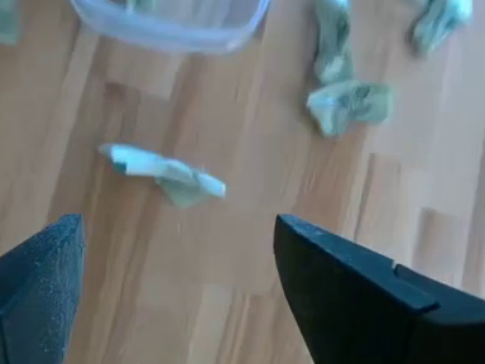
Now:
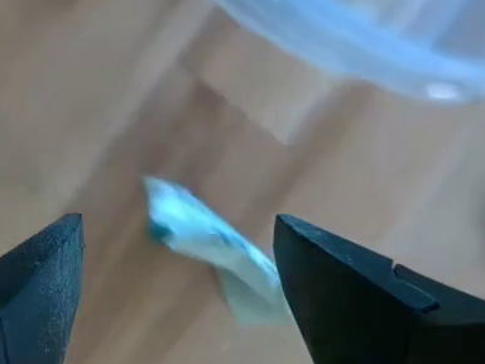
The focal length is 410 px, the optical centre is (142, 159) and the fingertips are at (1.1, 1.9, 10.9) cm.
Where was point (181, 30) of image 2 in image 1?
[85, 54]
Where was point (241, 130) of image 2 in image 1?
[140, 100]
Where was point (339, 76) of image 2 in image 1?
[179, 53]
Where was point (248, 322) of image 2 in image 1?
[184, 205]
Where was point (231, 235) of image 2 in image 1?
[159, 158]
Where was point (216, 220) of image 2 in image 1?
[147, 153]
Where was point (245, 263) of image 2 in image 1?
[171, 167]
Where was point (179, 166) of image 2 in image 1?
[115, 131]
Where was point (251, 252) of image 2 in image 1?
[172, 160]
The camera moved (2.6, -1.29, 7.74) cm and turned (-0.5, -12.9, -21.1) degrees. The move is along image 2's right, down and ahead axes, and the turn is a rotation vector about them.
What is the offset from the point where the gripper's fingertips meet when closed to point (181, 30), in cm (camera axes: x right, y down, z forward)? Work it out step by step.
Same point in image 1: (85, 54)
Lens distortion: small
With the camera's turn undone = (85, 54) rotated by (0.5, 12.9, 21.1) degrees = (218, 53)
Parallax in x = 218 - 181 = 37 px
Pixels from centre = 218 - 142 = 76 px
Depth = (focal length * move right - pixels from centre * move ahead) / parallax = (410 * 2.6 - 76 * 7.74) / 37 = (1066 - 588.24) / 37 = 477.76 / 37 = 12.9 cm
Right of the camera = (x - centre x) * depth / focal length = (181 - 142) * 12.9 / 410 = 1.2 cm
Down from the camera = (y - centre y) * depth / focal length = (30 - 159) * 12.9 / 410 = -4.1 cm
From the fingertips = (right, down, depth) - fingertips = (1.2, -4.1, 12.9) - (1.1, 1.9, 10.9) = (0.1, -6.0, 2.0) cm
Is that point where the fingertips would close? no
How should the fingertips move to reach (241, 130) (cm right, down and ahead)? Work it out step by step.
Same point in image 1: (140, 100)
Lens distortion: small
With the camera's turn undone = (140, 100) rotated by (0.5, 12.9, 21.1) degrees = (255, 115)
Parallax in y = 115 - 130 = -15 px
Pixels from centre = 115 - 159 = -44 px
Depth = (focal length * move down - pixels from centre * move ahead) / parallax = (410 * (-1.29) - (-44) * 7.74) / (-15) = (-528.9 - (-340.56)) / (-15) = -188.34 / (-15) = 12.6 cm
Right of the camera = (x - centre x) * depth / focal length = (241 - 142) * 12.6 / 410 = 3.0 cm
Down from the camera = (y - centre y) * depth / focal length = (130 - 159) * 12.6 / 410 = -0.9 cm
From the fingertips = (right, down, depth) - fingertips = (3.0, -0.9, 12.6) - (1.1, 1.9, 10.9) = (1.9, -2.8, 1.7) cm
Is that point where the fingertips would close? no
